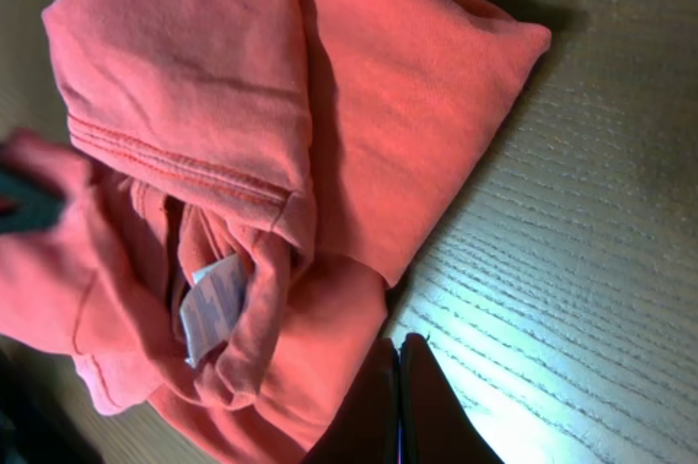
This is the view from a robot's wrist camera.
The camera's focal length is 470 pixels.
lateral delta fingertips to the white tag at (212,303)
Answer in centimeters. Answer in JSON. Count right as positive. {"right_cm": -6.9}
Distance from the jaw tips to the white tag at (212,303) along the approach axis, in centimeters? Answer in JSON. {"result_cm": 7.2}
